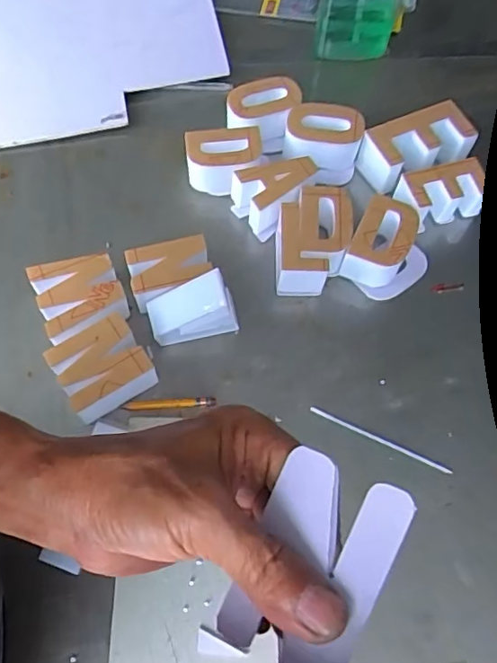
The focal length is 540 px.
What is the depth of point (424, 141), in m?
0.589
